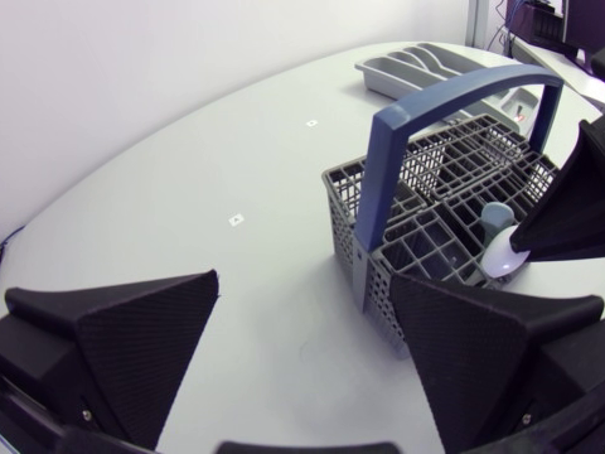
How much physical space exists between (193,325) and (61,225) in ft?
1.842

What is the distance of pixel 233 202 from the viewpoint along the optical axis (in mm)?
390

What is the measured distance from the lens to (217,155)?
46.4 cm

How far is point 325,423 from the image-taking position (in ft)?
0.694

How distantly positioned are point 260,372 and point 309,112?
0.444 metres

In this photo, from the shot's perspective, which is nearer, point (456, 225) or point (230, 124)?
point (456, 225)

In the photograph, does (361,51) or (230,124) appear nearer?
(230,124)

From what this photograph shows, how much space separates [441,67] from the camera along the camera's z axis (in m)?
0.545

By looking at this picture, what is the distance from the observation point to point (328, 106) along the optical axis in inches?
20.29

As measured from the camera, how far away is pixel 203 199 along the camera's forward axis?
1.318 ft

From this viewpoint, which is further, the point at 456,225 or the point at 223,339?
the point at 223,339

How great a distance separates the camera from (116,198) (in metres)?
0.438

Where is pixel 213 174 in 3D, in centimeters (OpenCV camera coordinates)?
(-14.2, -8.2, 43.5)

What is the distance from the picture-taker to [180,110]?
1.912 feet

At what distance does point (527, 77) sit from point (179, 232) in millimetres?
411

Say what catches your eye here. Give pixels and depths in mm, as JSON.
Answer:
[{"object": "organizer", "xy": [381, 76], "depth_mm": 477}, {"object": "blue handle", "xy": [445, 101], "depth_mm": 110}, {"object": "utensil", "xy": [504, 257], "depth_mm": 141}, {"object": "basket", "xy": [420, 240], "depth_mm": 180}]

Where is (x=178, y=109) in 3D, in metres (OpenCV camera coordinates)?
(-0.290, -0.268, 0.577)

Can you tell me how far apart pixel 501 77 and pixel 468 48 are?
2.972 feet
